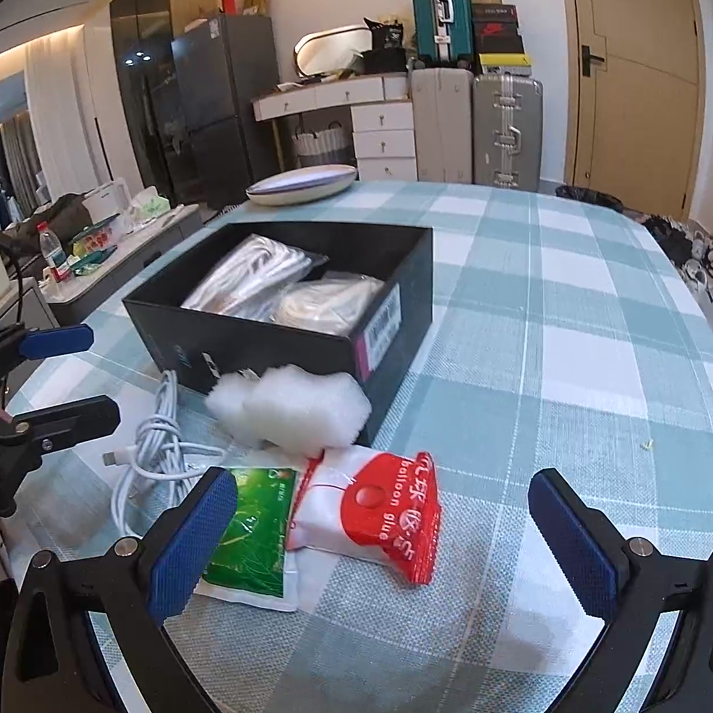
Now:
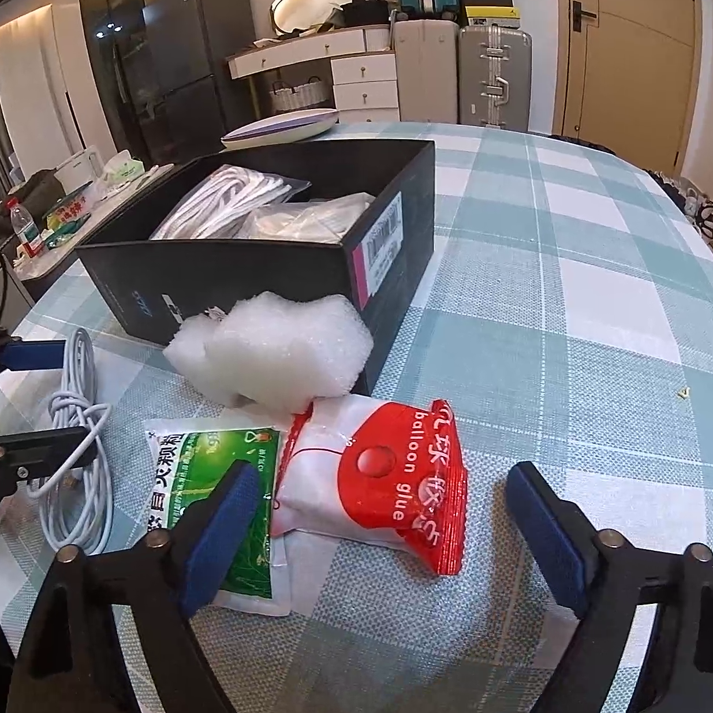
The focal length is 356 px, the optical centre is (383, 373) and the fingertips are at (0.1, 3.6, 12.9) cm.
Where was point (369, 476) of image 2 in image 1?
[364, 507]
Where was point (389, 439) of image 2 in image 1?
[381, 480]
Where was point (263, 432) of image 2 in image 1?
[284, 471]
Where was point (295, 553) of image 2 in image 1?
[304, 564]
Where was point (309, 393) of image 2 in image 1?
[322, 444]
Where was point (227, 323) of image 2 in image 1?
[261, 386]
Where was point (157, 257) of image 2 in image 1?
[200, 322]
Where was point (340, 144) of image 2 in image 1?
[352, 226]
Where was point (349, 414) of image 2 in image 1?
[352, 460]
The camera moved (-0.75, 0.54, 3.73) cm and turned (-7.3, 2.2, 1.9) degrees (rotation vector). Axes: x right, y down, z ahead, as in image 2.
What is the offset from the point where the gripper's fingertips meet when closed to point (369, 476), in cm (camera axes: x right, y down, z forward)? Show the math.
Match in image 1: (364, 507)
Lens distortion: too large to triangulate
Depth by eye: about 10.5 cm
Right of the camera = (x - centre x) * depth / focal length = (369 - 383) * 10.5 / 356 = -0.4 cm
Down from the camera = (y - centre y) * depth / focal length = (476 - 373) * 10.5 / 356 = 3.0 cm
Offset = (right, down, depth) - fingertips = (-0.4, 3.0, 10.5) - (0.1, 3.6, 12.9) = (-0.5, -0.6, -2.4) cm
Between the fingers? maybe
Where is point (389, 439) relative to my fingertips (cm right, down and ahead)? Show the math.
Match in image 1: (381, 480)
Lens distortion: small
With the camera's turn undone = (381, 480) rotated by (7.3, -2.2, -1.9) degrees = (370, 432)
Disparity in x = 370 - 389 = -19 px
Pixels from centre = 370 - 383 = -13 px
Depth = (focal length * move right - pixels from centre * move ahead) / disparity = (356 * (-0.75) - (-13) * 3.73) / (-19) = (-267 - (-48.49)) / (-19) = -218.51 / (-19) = 11.5 cm
Right of the camera = (x - centre x) * depth / focal length = (389 - 383) * 11.5 / 356 = 0.2 cm
Down from the camera = (y - centre y) * depth / focal length = (439 - 373) * 11.5 / 356 = 2.1 cm
Offset = (right, down, depth) - fingertips = (0.2, 2.1, 11.5) - (0.1, 3.6, 12.9) = (0.1, -1.5, -1.4) cm
Between the fingers? no
